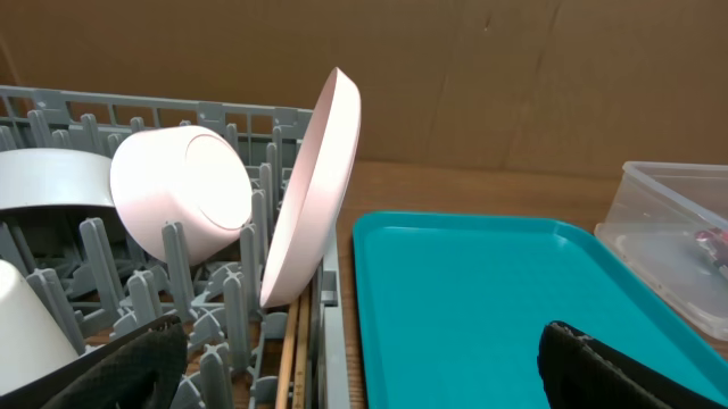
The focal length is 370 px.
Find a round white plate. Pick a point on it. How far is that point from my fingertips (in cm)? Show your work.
Where the fingertips would meet: at (361, 336), depth ≈ 9.5 cm
Round white plate: at (324, 160), depth ≈ 20.0 cm
Forward = object depth − fingertip depth = 20.0 − 9.5 = 10.5 cm
Right of the fingertips ≈ -2.1 cm
Down from the fingertips ≈ -5.8 cm
Distance = √(forward² + right² + down²) = √(10.5² + (-2.1)² + (-5.8)²) = 12.2 cm
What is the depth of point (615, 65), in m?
0.569
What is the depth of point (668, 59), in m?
0.570
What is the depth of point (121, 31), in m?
0.496
